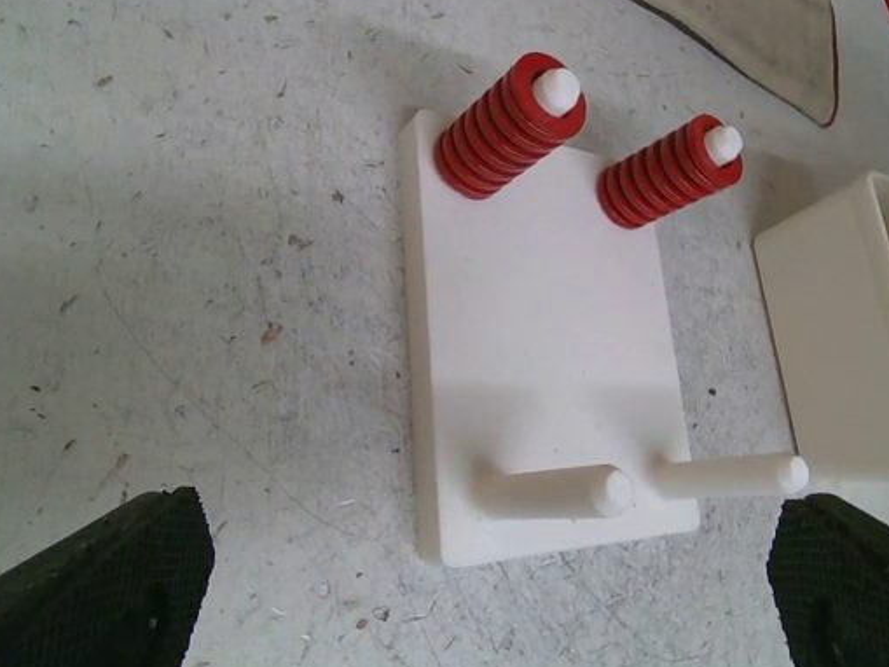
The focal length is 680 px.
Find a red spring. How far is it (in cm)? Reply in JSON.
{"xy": [503, 133], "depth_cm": 21.7}
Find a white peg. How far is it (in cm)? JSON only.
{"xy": [596, 491], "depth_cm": 17.3}
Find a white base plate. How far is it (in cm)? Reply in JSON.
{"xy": [542, 351], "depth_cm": 25.0}
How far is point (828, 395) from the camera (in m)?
0.329
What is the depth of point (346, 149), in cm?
24.5
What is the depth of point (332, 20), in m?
0.257
